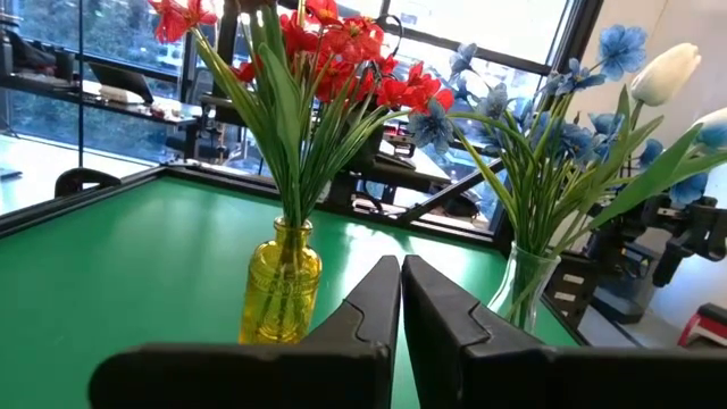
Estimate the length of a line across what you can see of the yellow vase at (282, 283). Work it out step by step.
Real size ≈ 6.6 cm
Edge pixels: (246, 278), (317, 288)
Size in pixels = √((317 − 246)² + (288 − 278)²) = 72 px
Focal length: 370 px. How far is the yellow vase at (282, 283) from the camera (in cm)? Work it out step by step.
Depth = focal length × real size ÷ size in pixels = 370 × 6.6 ÷ 72 = 33.9 cm
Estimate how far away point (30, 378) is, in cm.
27.9
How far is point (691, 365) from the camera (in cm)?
3.5
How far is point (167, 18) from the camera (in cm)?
22.7
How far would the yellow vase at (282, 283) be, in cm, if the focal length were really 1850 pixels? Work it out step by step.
Depth = focal length × real size ÷ size in pixels = 1850 × 6.6 ÷ 72 = 169.6 cm
